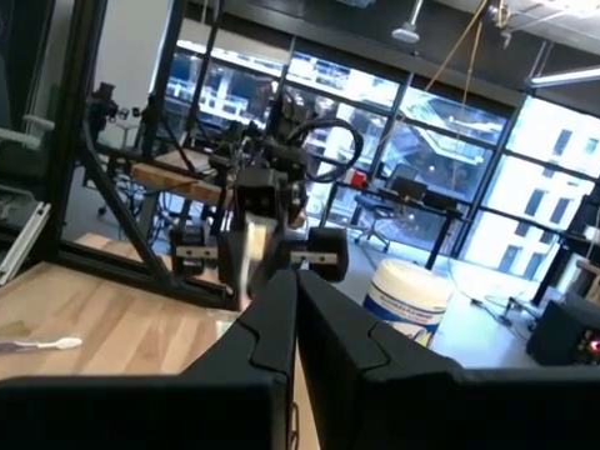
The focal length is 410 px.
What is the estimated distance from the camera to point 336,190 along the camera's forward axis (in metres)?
4.595

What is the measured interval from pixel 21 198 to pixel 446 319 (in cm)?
314.1

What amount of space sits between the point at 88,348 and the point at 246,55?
442.1 centimetres

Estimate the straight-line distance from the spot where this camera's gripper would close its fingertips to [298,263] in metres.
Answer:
0.310

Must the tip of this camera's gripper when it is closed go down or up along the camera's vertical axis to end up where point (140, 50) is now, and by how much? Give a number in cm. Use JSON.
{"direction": "up", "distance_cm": 150.8}

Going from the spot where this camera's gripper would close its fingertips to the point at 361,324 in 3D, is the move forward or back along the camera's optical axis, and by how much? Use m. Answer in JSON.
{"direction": "back", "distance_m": 0.035}

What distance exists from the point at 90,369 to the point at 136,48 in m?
3.505

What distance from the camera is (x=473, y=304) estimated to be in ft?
13.304

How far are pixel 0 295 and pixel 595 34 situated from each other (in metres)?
5.162

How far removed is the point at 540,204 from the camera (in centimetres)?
492.2

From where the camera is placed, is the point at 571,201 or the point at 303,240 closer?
the point at 303,240

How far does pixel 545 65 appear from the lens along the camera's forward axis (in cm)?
452.8

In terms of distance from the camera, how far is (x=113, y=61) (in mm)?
3345

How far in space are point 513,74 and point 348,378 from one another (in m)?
5.307

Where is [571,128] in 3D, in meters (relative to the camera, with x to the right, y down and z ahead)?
(2.987, -1.073, 4.747)

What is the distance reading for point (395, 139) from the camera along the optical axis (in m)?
4.766

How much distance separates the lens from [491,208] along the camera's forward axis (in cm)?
493.2

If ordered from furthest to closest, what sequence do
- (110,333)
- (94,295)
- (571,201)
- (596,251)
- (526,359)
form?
(571,201)
(596,251)
(526,359)
(94,295)
(110,333)

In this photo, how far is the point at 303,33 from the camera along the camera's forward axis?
439.3cm

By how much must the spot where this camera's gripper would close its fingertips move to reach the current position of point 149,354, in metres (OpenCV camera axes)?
(-0.211, 0.163, 0.443)

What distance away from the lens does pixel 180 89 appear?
3783 mm

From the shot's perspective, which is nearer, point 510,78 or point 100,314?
point 100,314

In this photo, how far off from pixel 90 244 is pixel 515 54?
4.960 metres

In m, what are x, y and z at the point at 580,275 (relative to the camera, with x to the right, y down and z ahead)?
(2.423, 0.438, 3.750)

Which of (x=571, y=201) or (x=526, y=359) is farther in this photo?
(x=571, y=201)

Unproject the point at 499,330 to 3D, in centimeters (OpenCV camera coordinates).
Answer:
(168.1, 89.5, 362.0)

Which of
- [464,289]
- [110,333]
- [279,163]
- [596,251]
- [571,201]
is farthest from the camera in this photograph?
[571,201]
